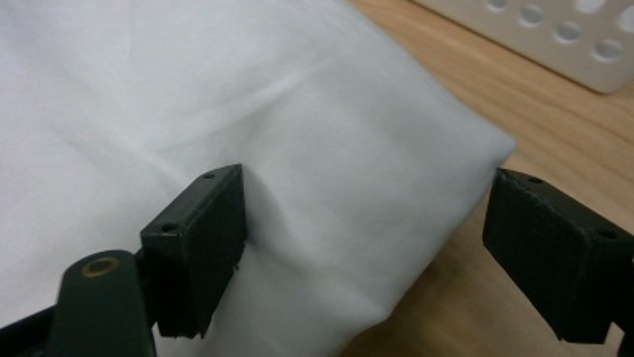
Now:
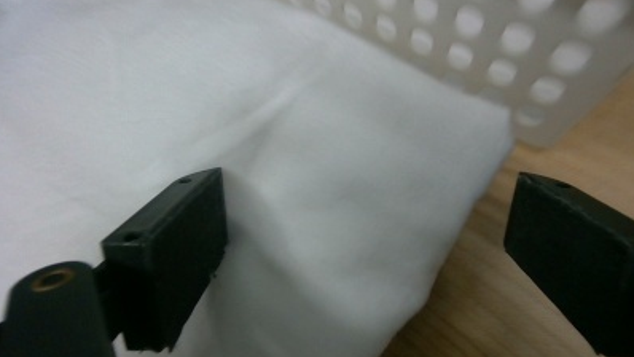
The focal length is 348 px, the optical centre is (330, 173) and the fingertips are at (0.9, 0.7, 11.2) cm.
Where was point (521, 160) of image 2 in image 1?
[584, 102]
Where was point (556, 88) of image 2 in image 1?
out of view
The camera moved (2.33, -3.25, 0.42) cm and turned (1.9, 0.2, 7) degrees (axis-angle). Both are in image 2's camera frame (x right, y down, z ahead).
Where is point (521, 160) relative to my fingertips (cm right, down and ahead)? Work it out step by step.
In image 1: (584, 102)
Lens distortion: small
Corrected for the turn = (584, 102) rotated by (-1.9, -0.2, -7) degrees = (570, 84)
Parallax in y = 84 - 160 = -76 px
Pixels from centre = 84 - 173 = -89 px
Depth = (focal length * move down - pixels from centre * move ahead) / parallax = (348 * (-3.25) - (-89) * 0.42) / (-76) = (-1131 - (-37.38)) / (-76) = -1093.62 / (-76) = 14.4 cm
Right of the camera = (x - centre x) * depth / focal length = (521 - 330) * 14.4 / 348 = 7.9 cm
Down from the camera = (y - centre y) * depth / focal length = (160 - 173) * 14.4 / 348 = -0.5 cm
Offset = (right, down, depth) - fingertips = (7.9, -0.5, 14.4) - (0.9, 0.7, 11.2) = (7.0, -1.2, 3.2) cm
Is that point where the fingertips would close? no
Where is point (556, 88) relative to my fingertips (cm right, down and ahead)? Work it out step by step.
In image 1: out of view, so can't triangulate
Depth by eye ~ 11.0 cm
Right of the camera = (x - centre x) * depth / focal length = (556 - 330) * 11.0 / 348 = 7.1 cm
Down from the camera = (y - centre y) * depth / focal length = (88 - 173) * 11.0 / 348 = -2.7 cm
Offset = (right, down, depth) - fingertips = (7.1, -2.7, 11.0) - (0.9, 0.7, 11.2) = (6.2, -3.4, -0.2) cm
Is that point where the fingertips would close? no
